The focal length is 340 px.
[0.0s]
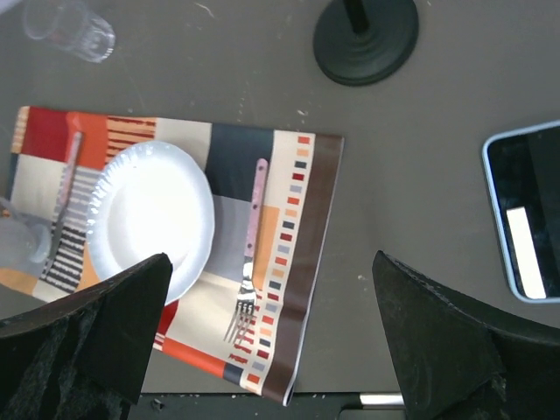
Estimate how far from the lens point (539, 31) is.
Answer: 12.4 inches.
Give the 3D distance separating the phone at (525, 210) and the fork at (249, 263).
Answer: 11.0 inches.
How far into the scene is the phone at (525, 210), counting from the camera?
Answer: 11.8 inches.
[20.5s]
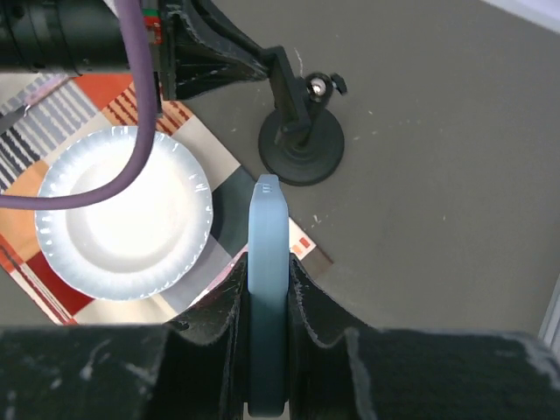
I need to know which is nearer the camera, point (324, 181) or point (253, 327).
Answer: Point (253, 327).
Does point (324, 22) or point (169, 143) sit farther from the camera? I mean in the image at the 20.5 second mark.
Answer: Point (324, 22).
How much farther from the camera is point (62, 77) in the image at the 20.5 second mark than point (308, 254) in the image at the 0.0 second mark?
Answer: 2.7 inches.
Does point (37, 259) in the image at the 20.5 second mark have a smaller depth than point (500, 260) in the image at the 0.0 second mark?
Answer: No.
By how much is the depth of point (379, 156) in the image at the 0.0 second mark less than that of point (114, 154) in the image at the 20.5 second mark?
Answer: 2.3 inches.
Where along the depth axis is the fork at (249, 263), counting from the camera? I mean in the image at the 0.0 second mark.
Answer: 15.9 inches.
